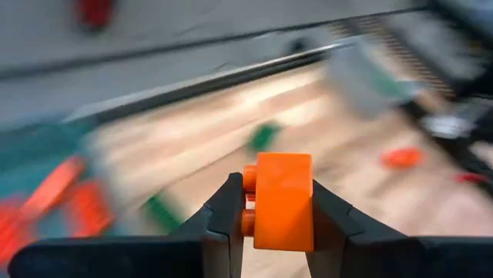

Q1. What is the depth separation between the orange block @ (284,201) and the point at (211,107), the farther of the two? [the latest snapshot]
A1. roughly 15.4 in

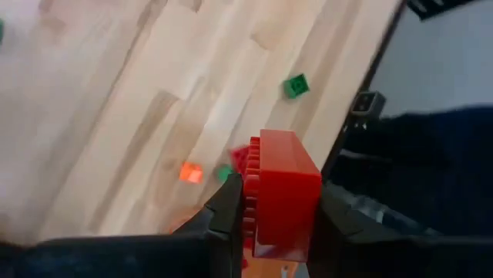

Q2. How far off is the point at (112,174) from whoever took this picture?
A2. roughly 14.4 in

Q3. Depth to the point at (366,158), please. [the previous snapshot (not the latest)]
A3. roughly 20.2 in

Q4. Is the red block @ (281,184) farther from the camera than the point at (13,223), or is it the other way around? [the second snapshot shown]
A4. the point at (13,223)

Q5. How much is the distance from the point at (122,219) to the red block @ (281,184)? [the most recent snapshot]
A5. roughly 14.7 in

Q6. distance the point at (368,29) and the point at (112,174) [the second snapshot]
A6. roughly 20.3 in

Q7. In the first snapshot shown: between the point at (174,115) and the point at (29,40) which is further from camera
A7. the point at (29,40)

